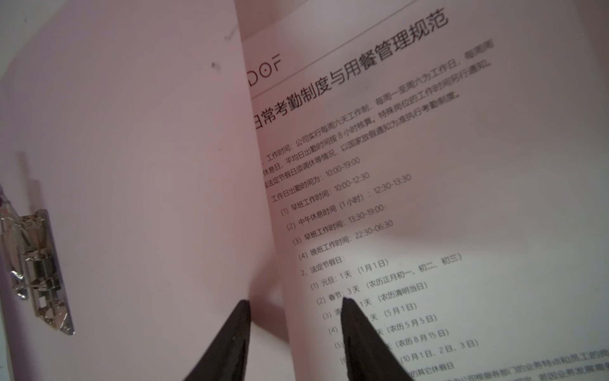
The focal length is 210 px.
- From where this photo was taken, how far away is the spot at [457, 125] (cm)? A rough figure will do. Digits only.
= 11
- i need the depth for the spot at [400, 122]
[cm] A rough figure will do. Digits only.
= 12
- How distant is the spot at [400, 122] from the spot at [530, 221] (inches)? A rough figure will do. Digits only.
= 3
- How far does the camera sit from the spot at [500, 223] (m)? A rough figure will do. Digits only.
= 0.11
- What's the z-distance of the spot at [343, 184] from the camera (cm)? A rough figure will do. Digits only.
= 13
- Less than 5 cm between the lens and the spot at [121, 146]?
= Nope
